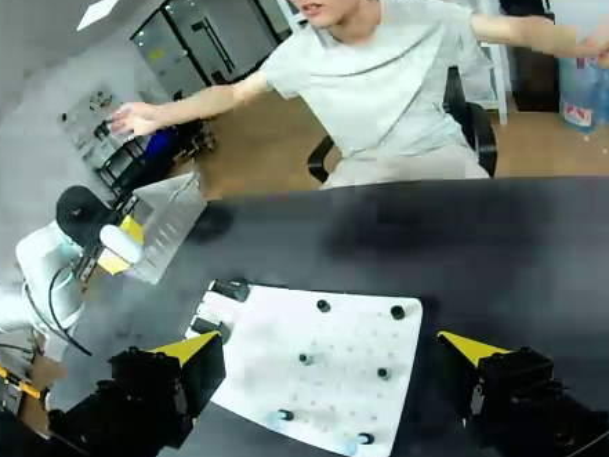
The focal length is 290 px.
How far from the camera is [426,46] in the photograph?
47.9cm

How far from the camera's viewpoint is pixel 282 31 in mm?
3210

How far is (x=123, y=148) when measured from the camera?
138.54 inches

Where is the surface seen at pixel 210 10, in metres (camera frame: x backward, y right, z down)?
(-3.250, -1.487, -3.184)

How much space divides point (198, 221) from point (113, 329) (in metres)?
0.299

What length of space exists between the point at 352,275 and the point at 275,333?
0.360 feet

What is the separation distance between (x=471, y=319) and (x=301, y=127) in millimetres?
2635

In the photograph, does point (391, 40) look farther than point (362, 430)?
Yes

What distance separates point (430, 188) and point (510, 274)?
0.166m

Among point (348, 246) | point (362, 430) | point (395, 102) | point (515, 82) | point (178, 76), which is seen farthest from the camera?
point (178, 76)

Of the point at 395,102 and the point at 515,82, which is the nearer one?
the point at 395,102

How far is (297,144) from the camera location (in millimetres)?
2429

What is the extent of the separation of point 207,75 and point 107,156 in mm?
2087

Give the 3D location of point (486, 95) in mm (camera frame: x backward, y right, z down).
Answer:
(-1520, 1178, -904)

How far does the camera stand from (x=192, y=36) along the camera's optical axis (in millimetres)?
3664

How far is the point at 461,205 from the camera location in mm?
319

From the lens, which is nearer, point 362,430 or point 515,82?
point 362,430

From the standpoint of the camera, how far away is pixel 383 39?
494 mm

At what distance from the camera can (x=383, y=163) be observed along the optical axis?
764 millimetres

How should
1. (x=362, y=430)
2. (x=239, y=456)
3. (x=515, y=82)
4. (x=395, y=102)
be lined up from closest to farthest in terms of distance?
(x=362, y=430) < (x=239, y=456) < (x=395, y=102) < (x=515, y=82)

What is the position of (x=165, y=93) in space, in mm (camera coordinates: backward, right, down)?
(-4369, -2530, -2379)

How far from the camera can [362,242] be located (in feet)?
1.161

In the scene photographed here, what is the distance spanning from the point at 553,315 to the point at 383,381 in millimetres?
170
